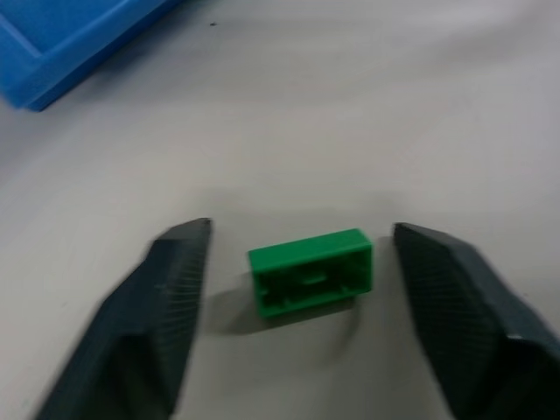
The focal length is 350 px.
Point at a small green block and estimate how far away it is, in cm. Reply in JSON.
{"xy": [324, 269], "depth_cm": 9.3}
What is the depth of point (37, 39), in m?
0.11
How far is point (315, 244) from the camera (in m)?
0.09
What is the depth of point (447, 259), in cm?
7.5
